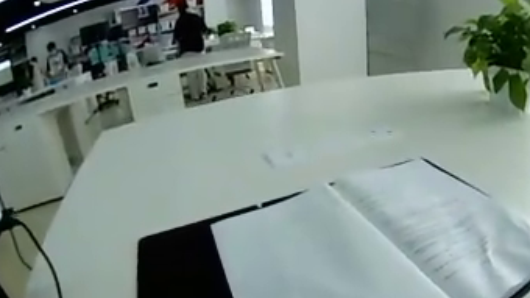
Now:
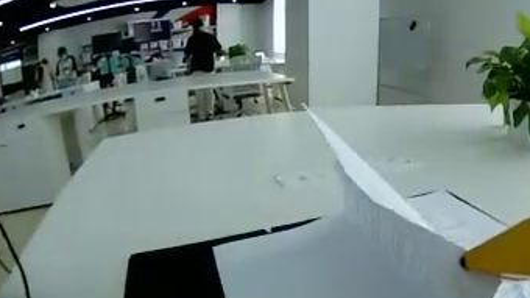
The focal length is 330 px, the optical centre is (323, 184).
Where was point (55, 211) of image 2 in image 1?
[65, 206]
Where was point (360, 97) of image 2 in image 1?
[350, 66]
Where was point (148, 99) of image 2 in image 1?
[141, 85]
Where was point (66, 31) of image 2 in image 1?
[53, 27]
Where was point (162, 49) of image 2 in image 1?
[151, 33]
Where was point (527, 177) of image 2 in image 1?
[506, 142]
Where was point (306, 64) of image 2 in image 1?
[294, 39]
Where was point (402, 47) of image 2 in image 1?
[390, 14]
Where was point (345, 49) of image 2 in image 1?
[332, 20]
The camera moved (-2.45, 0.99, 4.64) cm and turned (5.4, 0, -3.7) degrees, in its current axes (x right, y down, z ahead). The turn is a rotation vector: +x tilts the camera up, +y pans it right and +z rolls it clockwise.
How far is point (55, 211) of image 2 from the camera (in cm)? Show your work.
Same point in image 1: (65, 206)
Lens distortion: too large to triangulate
Estimated depth ~ 45.0 cm
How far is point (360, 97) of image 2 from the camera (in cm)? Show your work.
Same point in image 1: (350, 66)
Lens distortion: too large to triangulate
Estimated depth ~ 312.5 cm
